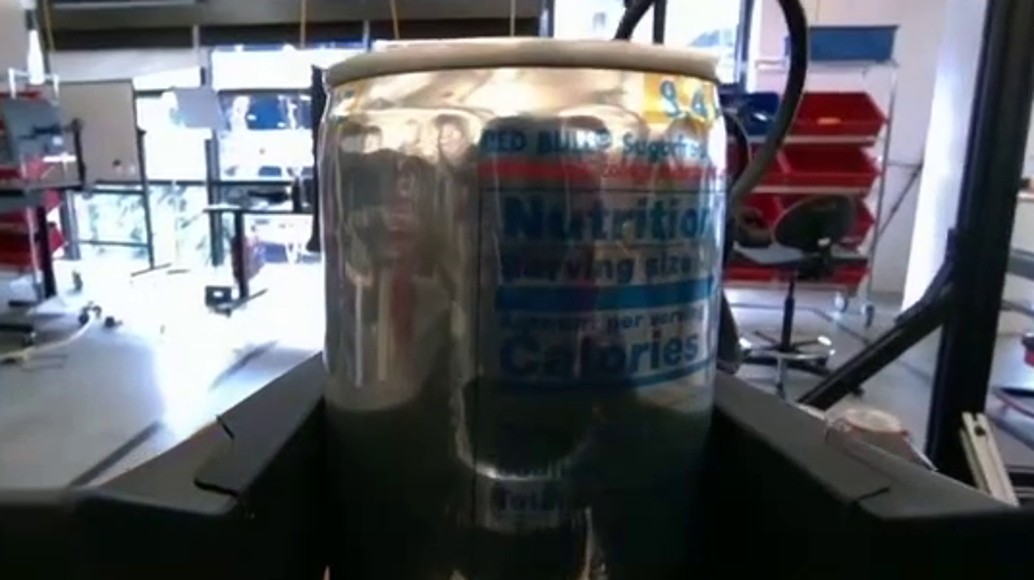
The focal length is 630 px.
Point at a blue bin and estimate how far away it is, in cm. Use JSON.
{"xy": [843, 43], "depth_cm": 398.1}
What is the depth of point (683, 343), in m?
0.072
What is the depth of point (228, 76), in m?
5.138
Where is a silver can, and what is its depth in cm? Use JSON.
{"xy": [521, 158], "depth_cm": 6.4}
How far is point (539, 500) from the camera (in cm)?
6.9
